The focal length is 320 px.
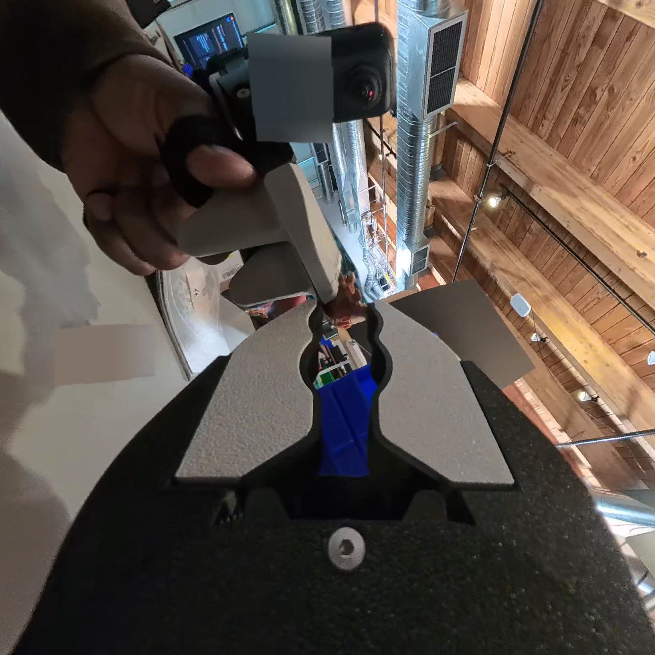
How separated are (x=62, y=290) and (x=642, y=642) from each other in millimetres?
253

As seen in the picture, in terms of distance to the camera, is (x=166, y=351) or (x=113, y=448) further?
(x=166, y=351)

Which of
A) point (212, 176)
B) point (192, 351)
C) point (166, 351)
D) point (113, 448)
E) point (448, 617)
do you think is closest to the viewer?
point (448, 617)

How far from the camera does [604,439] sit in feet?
9.774

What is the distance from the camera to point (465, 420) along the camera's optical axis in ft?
0.245

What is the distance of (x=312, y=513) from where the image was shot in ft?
0.930

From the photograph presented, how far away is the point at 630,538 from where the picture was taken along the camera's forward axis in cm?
55.6

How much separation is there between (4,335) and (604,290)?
3910 mm

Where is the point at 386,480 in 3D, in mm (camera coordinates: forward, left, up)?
(74, -14, -35)

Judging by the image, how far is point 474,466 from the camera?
0.065 meters

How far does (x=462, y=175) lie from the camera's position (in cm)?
408.8

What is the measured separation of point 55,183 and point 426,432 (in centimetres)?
29.9

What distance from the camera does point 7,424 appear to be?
130 millimetres

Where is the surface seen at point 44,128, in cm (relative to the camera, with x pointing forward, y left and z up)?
(15.5, 12.8, 9.1)

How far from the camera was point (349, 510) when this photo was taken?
33.4 centimetres

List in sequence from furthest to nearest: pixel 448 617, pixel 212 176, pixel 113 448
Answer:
pixel 113 448, pixel 212 176, pixel 448 617

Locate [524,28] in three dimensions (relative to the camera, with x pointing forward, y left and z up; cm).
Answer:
(243.5, -156.9, 236.7)

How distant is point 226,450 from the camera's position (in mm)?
69

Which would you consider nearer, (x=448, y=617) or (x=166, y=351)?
(x=448, y=617)

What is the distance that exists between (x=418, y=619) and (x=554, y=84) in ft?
11.647

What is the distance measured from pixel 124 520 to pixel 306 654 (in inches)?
1.50

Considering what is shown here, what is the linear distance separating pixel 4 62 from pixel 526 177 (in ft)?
10.864

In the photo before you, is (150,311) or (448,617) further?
(150,311)
